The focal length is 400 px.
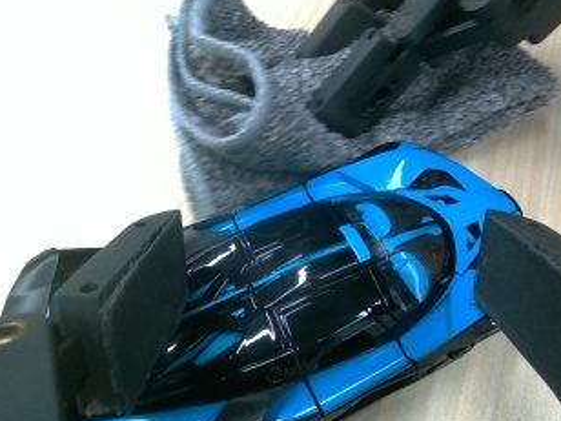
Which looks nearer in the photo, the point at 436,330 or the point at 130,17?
the point at 436,330

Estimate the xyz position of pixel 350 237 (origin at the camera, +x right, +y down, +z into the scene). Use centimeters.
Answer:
(1.7, 0.7, 9.7)

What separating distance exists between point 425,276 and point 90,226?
0.120 meters

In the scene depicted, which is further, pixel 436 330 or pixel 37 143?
pixel 37 143

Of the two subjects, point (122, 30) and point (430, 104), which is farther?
point (122, 30)

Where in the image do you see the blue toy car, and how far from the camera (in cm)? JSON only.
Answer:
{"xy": [308, 290], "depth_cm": 8.9}

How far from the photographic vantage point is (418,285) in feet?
0.304

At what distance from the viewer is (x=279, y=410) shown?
8.2cm

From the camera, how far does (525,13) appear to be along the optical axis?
4.03 inches

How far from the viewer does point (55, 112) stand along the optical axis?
0.186 meters

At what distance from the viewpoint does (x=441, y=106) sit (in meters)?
0.151

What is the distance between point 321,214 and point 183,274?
3.8 centimetres

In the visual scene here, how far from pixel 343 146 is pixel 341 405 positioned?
86 millimetres

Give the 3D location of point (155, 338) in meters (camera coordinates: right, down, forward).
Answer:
(-0.024, 0.024, 0.076)

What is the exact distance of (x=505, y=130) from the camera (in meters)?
0.168

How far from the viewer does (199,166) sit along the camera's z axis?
0.125 m

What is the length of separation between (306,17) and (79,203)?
15.5 cm

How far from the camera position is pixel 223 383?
0.268 ft
